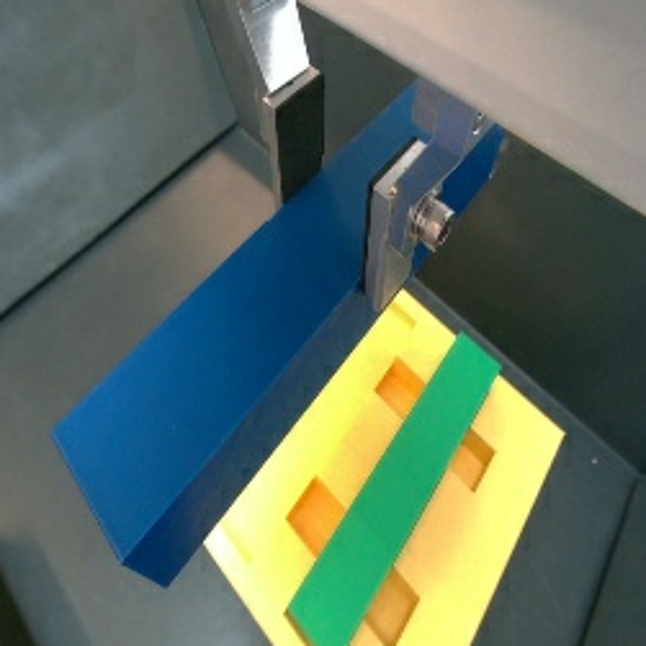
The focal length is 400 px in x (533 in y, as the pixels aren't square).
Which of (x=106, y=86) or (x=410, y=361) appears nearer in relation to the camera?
(x=410, y=361)

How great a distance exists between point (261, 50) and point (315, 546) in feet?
0.840

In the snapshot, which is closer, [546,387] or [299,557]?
[299,557]

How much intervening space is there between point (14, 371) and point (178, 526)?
371mm

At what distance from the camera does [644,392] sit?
0.314 metres

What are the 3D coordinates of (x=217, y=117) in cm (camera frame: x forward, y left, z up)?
(52.6, 13.9, 20.4)

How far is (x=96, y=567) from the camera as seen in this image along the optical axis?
31.4cm

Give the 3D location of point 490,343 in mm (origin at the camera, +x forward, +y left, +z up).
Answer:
(406, -169, -16)

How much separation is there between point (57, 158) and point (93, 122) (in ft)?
0.161

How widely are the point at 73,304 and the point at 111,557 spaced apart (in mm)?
206

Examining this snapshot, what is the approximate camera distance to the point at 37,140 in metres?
0.412

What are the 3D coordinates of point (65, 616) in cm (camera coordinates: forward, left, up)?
(29.9, 19.6, -16.7)

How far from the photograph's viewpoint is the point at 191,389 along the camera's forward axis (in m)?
0.121

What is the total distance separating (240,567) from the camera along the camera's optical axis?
26.9 centimetres

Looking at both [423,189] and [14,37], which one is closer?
[423,189]

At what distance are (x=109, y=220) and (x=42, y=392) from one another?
16.3 cm

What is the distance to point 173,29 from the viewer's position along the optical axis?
485 millimetres

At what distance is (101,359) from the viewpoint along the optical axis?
15.36 inches

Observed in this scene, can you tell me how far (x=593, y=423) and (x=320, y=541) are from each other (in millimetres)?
263

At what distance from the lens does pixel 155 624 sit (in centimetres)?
29.9

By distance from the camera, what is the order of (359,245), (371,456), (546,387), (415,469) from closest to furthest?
(359,245) < (415,469) < (371,456) < (546,387)

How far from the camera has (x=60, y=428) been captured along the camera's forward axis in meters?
0.115

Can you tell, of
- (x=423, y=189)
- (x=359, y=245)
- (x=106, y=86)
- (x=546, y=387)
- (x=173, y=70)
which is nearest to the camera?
(x=423, y=189)
